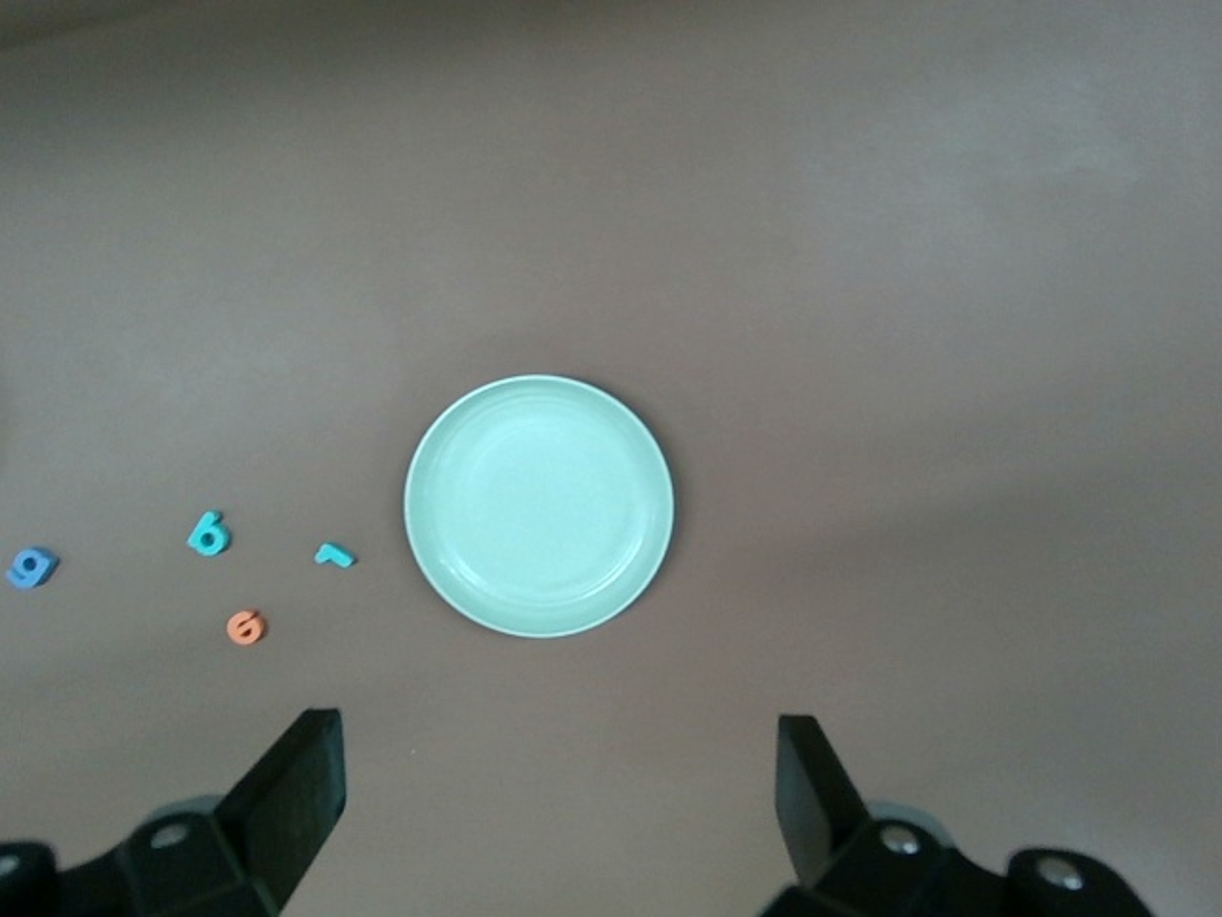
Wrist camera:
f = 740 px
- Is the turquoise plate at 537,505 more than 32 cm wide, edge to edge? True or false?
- false
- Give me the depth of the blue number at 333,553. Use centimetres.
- 57.4 cm
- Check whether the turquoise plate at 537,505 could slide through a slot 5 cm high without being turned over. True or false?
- true
